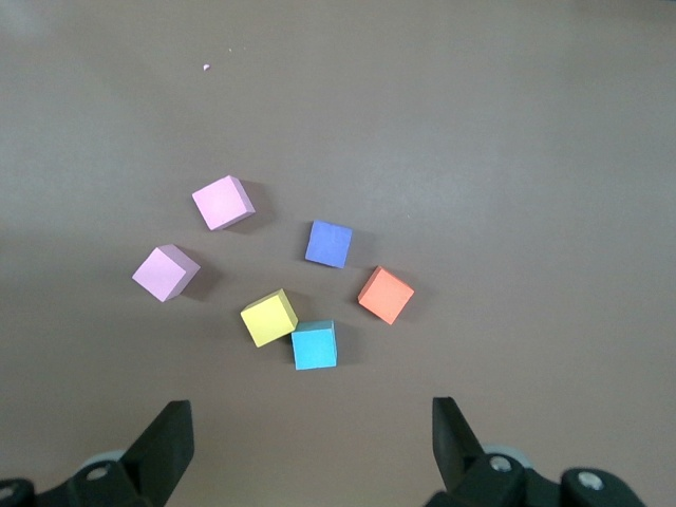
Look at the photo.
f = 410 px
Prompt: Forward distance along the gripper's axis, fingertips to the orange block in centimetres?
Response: About 43.7 centimetres.

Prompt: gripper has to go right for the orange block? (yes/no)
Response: Yes.

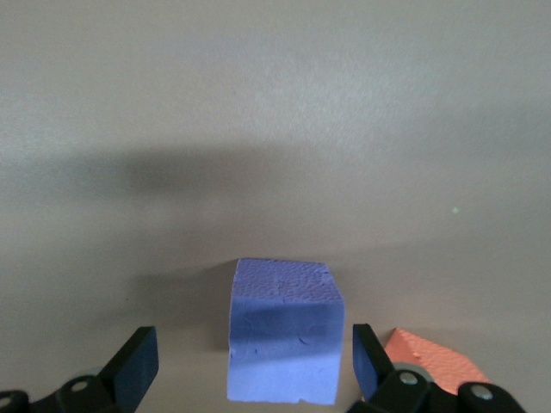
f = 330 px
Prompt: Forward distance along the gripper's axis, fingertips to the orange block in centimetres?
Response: About 4.2 centimetres.

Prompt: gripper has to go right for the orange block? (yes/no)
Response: Yes.

